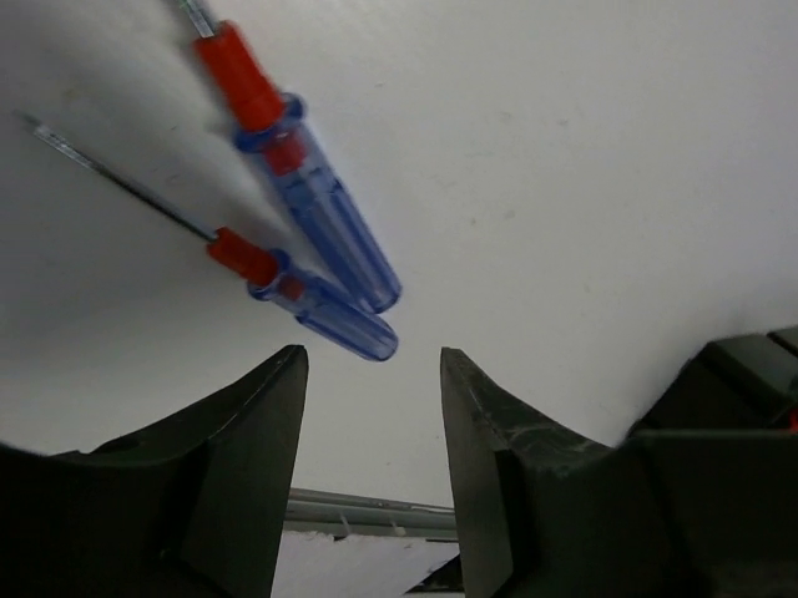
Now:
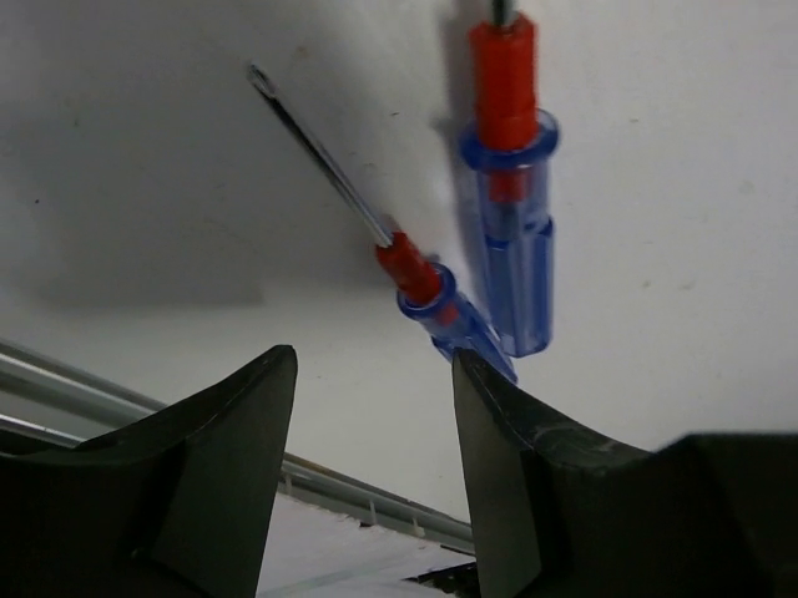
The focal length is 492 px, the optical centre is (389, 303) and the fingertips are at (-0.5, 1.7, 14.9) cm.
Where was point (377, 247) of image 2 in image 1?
[206, 245]
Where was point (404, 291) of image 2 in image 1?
[246, 278]
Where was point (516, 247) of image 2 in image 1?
[317, 208]
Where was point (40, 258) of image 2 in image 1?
out of view
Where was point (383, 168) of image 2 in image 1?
[187, 176]
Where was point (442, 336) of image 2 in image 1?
[300, 312]
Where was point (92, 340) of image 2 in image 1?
out of view
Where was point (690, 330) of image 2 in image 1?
[535, 253]
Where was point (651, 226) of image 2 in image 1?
[446, 168]
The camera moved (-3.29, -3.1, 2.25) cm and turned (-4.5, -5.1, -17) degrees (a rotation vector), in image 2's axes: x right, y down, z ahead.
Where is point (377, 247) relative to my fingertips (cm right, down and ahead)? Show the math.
Same point in image 1: (206, 245)
Lens distortion: small
Without the rotation = (206, 245) rotated by (4.5, 5.1, 17) degrees = (281, 164)
Parallax in x = 281 - 377 = -96 px
Pixels from centre = 281 - 389 = -108 px
Depth = (focal length * move right - pixels from centre * move ahead) / parallax = (492 * (-3.29) - (-108) * 2.25) / (-96) = (-1618.68 - (-243)) / (-96) = -1375.68 / (-96) = 14.3 cm
Right of the camera = (x - centre x) * depth / focal length = (377 - 389) * 14.3 / 492 = -0.3 cm
Down from the camera = (y - centre y) * depth / focal length = (247 - 303) * 14.3 / 492 = -1.6 cm
From the fingertips = (right, down, depth) - fingertips = (-0.3, -1.6, 14.3) - (-0.5, 1.7, 14.9) = (0.2, -3.3, -0.6) cm
Between the fingers? no
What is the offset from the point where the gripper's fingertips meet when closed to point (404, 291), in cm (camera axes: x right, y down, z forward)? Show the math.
Same point in image 1: (246, 278)
Lens distortion: small
Without the rotation = (246, 278) rotated by (4.5, 5.1, 17) degrees = (310, 206)
Parallax in x = 310 - 404 = -94 px
Pixels from centre = 310 - 389 = -79 px
Depth = (focal length * move right - pixels from centre * move ahead) / parallax = (492 * (-3.29) - (-79) * 2.25) / (-94) = (-1618.68 - (-177.75)) / (-94) = -1440.93 / (-94) = 15.3 cm
Right of the camera = (x - centre x) * depth / focal length = (404 - 389) * 15.3 / 492 = 0.5 cm
Down from the camera = (y - centre y) * depth / focal length = (291 - 303) * 15.3 / 492 = -0.4 cm
From the fingertips = (right, down, depth) - fingertips = (0.5, -0.4, 15.3) - (-0.5, 1.7, 14.9) = (1.0, -2.1, 0.4) cm
Between the fingers? no
